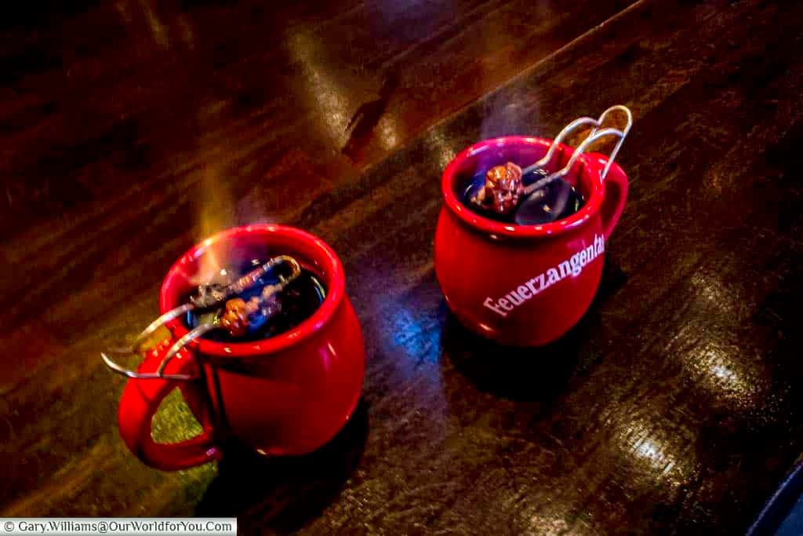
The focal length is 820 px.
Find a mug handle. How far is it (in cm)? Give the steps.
Location: (147, 406)
Endpoints: (151, 349), (173, 470)
Apparent size = sqrt((173 - 151)^2 + (470 - 349)^2) = 123 px
Physical size: about 5.1 cm
Depth = focal length * physical size / apparent size = 820 * 5.1 / 123 = 34.0 cm
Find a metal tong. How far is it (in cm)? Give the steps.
Location: (203, 329)
Endpoints: (113, 370), (295, 260)
Apparent size = sqrt((295 - 113)^2 + (370 - 260)^2) = 213 px
Physical size: about 9.3 cm
Depth = focal length * physical size / apparent size = 820 * 9.3 / 213 = 35.8 cm
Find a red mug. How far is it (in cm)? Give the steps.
Location: (253, 372)
Endpoints: (139, 457), (344, 288)
Apparent size = sqrt((344 - 139)^2 + (457 - 288)^2) = 266 px
Physical size: about 11.7 cm
Depth = focal length * physical size / apparent size = 820 * 11.7 / 266 = 36.1 cm
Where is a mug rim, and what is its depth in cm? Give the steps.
Location: (277, 339)
Endpoints: (161, 310), (343, 275)
Apparent size = sqrt((343 - 161)^2 + (310 - 275)^2) = 185 px
Physical size: about 8.2 cm
Depth = focal length * physical size / apparent size = 820 * 8.2 / 185 = 36.3 cm
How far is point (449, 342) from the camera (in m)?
0.455
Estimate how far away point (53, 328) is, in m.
0.502
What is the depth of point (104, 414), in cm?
43.6
